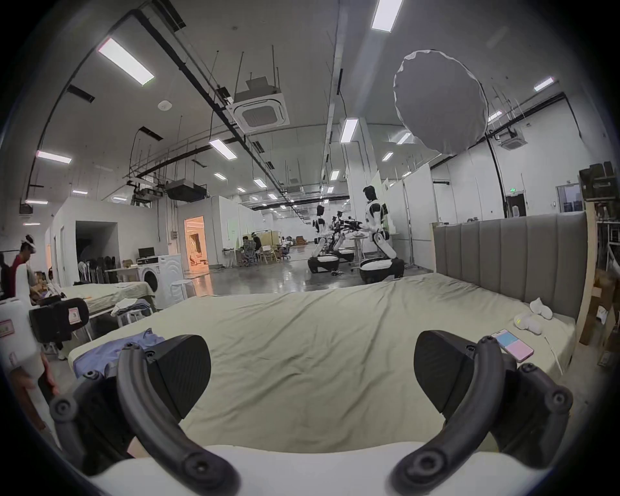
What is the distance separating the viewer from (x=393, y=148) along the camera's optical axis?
7.710 m

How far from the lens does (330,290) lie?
47.46 inches

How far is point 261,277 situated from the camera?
4.686 m

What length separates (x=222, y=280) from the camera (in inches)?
191.43

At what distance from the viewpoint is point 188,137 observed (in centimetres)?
507.0

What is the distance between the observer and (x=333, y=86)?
318.8 centimetres

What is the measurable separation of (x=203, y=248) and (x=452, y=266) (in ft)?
29.344

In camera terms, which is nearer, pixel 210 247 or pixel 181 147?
pixel 181 147

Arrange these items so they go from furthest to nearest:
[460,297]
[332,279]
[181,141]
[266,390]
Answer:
[181,141] → [332,279] → [460,297] → [266,390]

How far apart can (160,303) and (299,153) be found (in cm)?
825.7

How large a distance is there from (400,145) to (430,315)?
9553mm

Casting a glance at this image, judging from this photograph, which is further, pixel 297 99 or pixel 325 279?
pixel 297 99

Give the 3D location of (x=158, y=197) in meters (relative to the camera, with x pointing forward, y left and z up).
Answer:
(5.935, 6.452, 2.148)

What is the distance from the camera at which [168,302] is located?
2.197 meters

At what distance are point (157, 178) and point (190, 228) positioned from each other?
286.4cm

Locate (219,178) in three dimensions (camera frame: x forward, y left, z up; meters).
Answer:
(8.710, 4.850, 3.772)

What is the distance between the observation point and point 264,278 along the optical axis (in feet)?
14.857

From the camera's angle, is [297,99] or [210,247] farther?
[210,247]

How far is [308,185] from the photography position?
911.9 centimetres

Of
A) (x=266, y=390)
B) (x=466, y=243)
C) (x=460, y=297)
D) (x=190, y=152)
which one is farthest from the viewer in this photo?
(x=190, y=152)

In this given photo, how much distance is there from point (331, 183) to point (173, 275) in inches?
317.73

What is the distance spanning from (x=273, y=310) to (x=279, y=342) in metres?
0.349

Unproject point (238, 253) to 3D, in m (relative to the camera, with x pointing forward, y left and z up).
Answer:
(7.591, 3.072, -0.227)
